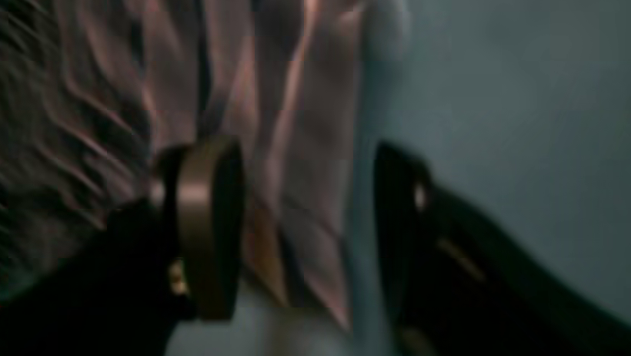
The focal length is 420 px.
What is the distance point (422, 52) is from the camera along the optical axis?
0.130m

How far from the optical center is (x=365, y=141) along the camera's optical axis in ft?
0.467

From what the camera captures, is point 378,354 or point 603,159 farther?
point 378,354

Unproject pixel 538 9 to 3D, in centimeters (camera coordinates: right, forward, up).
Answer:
(5.6, 10.8, 4.2)

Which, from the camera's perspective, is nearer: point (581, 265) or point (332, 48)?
point (581, 265)

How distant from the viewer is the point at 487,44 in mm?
116

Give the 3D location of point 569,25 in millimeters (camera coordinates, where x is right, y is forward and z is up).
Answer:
(61, 103, 36)

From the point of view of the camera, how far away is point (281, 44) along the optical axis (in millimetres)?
172

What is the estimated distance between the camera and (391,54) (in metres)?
0.137

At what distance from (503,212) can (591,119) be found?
3.0 cm

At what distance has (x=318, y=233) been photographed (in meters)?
0.153

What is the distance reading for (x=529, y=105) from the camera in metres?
0.109

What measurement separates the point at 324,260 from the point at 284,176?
0.036 metres

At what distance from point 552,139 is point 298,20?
10.3cm

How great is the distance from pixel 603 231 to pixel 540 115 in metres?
0.031

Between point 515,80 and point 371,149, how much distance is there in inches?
1.86

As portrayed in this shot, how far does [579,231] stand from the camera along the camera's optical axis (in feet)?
0.333

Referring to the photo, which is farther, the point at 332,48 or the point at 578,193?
the point at 332,48

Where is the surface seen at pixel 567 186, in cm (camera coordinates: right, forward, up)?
(6.1, 10.3, -0.2)

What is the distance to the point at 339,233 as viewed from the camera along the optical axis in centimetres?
14.7

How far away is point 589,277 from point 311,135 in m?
0.096
